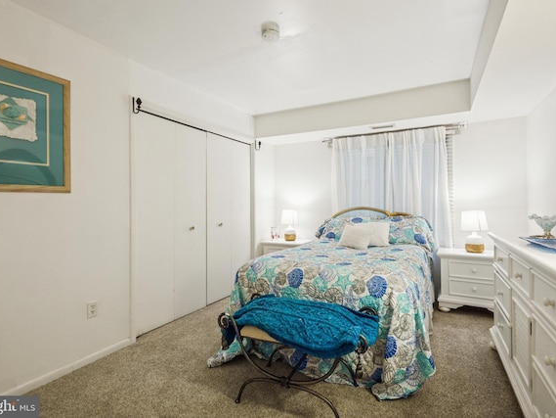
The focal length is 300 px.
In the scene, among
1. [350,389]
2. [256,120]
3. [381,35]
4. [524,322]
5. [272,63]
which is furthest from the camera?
[256,120]

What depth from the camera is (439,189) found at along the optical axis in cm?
357

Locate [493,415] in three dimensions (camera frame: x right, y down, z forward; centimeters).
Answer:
(115, 109, 158)

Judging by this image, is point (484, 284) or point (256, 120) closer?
point (484, 284)

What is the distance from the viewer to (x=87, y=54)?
90.4 inches

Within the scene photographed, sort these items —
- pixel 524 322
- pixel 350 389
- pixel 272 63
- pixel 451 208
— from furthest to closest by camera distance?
pixel 451 208 → pixel 272 63 → pixel 350 389 → pixel 524 322

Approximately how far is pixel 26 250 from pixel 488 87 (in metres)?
3.61

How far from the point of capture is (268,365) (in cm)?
216

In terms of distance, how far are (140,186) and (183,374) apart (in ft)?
5.25

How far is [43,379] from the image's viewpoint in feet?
6.58

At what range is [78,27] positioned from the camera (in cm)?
218

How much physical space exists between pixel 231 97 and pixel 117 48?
1339 mm

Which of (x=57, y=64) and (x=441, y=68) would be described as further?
(x=441, y=68)

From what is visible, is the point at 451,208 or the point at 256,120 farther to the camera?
the point at 256,120

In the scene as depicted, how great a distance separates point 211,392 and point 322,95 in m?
3.07

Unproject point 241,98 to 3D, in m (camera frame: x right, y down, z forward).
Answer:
(-0.43, -1.31, 3.61)

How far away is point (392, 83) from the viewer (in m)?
3.15

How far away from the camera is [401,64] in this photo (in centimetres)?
271

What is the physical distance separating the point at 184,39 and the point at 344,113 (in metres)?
2.06

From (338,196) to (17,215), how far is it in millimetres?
3331

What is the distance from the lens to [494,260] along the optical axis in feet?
7.62

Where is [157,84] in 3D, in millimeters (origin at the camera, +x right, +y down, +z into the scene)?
(-1132, -1172, 2889)

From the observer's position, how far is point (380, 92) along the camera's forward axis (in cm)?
340
